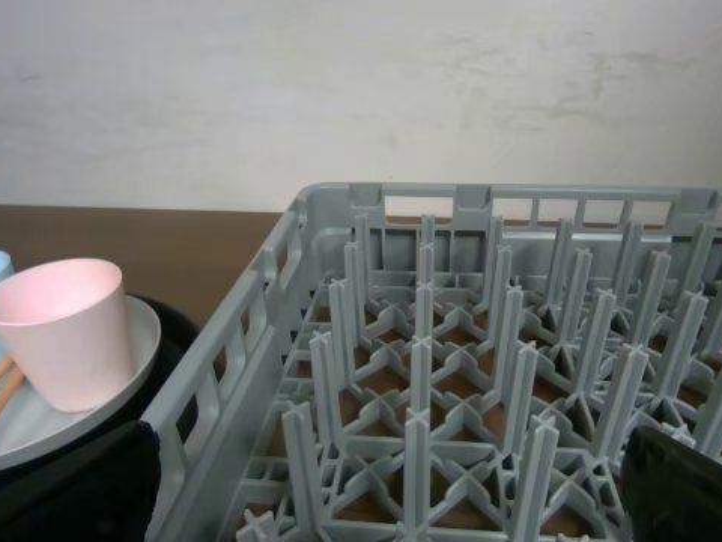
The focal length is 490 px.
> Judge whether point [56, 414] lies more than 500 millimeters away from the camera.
No
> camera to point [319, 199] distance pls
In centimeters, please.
43.4 centimeters
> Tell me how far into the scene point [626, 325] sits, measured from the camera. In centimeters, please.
39.5 centimeters
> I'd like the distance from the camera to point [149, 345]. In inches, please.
14.8 inches
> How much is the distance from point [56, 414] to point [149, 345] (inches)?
2.8 inches
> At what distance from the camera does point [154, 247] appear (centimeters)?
58.4 centimeters
